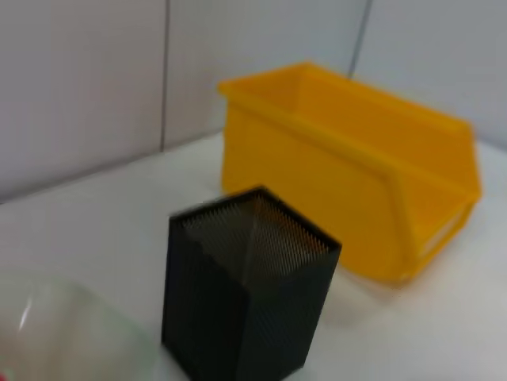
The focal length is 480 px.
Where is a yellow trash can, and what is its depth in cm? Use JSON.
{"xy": [348, 170], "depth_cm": 37.8}
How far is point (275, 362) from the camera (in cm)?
29.6
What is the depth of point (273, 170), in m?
0.434
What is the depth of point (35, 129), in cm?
43.5
